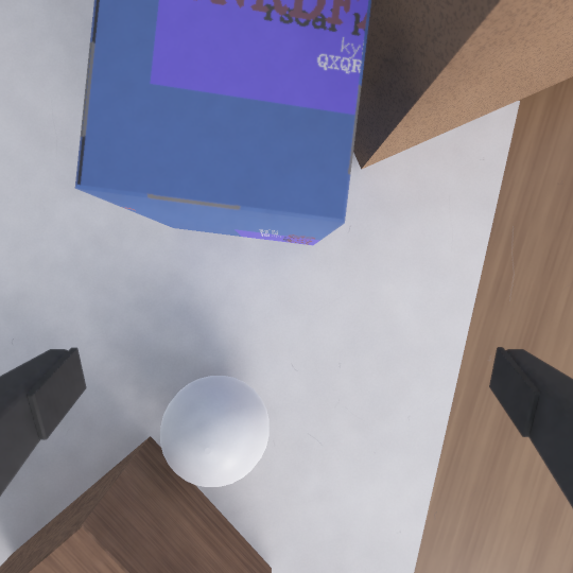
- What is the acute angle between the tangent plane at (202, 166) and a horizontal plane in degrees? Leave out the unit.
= 0
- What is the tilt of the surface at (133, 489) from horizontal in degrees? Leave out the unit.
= 90
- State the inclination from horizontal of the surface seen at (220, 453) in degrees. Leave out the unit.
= 11
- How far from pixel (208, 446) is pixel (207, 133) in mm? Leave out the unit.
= 108
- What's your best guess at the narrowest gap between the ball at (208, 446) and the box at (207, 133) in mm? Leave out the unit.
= 58
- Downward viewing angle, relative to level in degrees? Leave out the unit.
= 88
